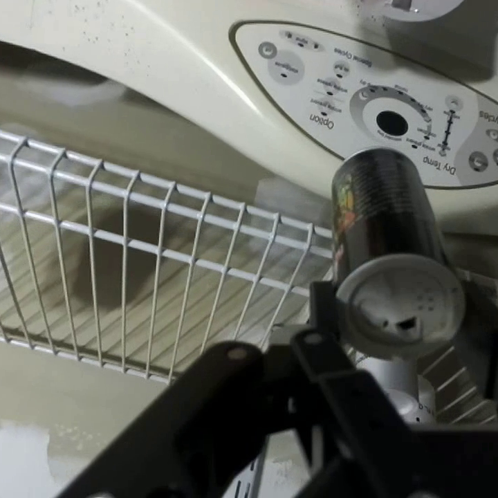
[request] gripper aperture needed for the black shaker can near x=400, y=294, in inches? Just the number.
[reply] 1.3
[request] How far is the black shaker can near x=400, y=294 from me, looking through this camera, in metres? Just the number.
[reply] 0.153
